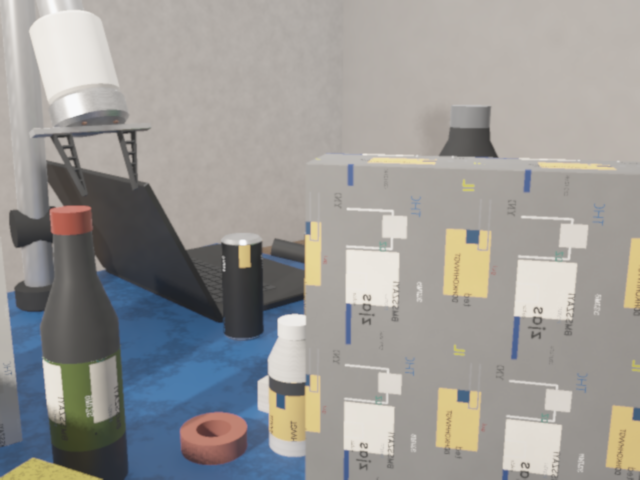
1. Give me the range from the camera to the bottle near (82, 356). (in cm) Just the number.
52.0
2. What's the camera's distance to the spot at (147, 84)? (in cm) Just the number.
344.9
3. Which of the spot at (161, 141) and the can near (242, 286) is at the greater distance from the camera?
spot at (161, 141)
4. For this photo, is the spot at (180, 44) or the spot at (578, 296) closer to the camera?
spot at (578, 296)
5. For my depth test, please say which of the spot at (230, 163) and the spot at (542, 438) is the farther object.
spot at (230, 163)
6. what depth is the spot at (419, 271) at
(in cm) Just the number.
36.7
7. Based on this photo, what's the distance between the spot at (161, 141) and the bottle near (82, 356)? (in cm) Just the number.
316.6
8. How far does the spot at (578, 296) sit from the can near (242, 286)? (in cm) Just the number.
55.2
